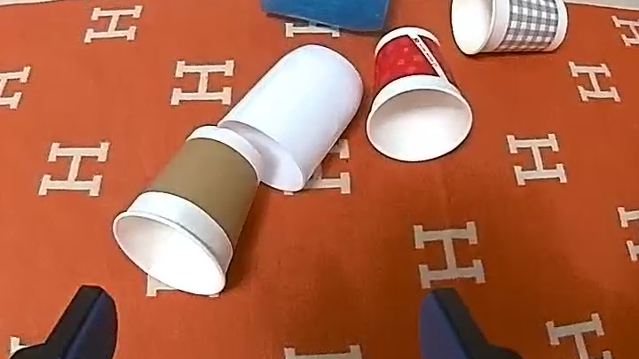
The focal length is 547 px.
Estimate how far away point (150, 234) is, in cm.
32.4
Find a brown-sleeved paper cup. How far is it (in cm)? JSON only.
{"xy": [187, 210], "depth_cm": 29.8}
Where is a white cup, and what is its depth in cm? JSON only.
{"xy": [302, 113], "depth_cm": 35.4}
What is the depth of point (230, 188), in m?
0.326
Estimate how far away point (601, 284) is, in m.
0.340
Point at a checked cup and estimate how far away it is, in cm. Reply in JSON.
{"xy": [511, 12], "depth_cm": 40.9}
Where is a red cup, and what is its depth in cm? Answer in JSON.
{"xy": [413, 108], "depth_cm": 37.5}
